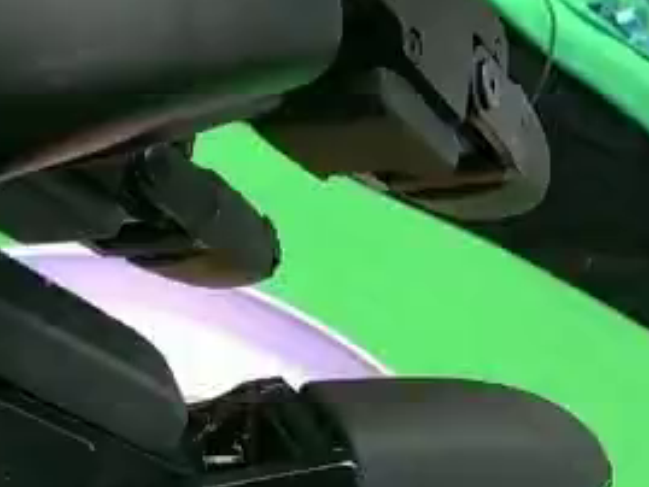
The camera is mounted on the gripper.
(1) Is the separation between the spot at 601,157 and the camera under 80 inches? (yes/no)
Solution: yes
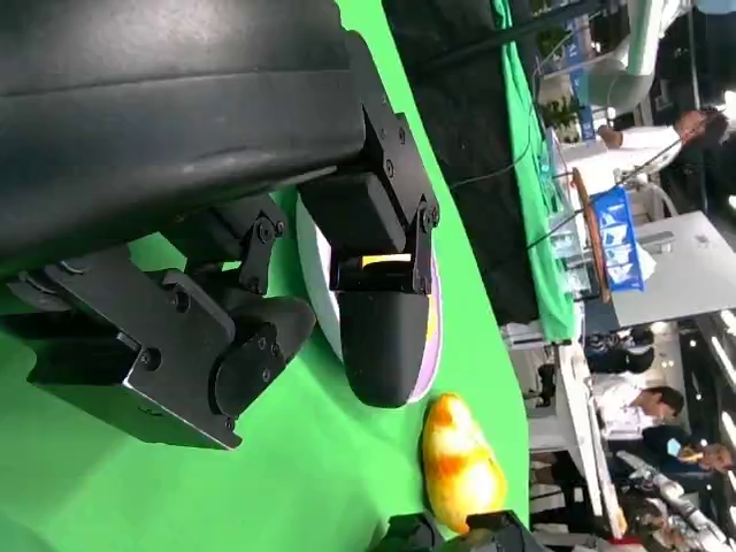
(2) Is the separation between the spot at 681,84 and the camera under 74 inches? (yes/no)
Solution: no
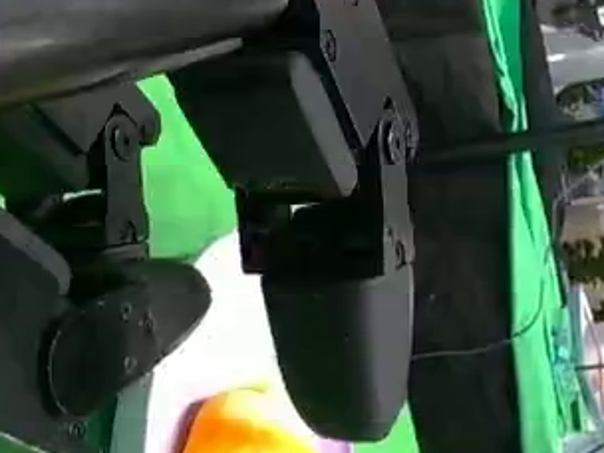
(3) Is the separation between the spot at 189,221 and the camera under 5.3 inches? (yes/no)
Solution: no
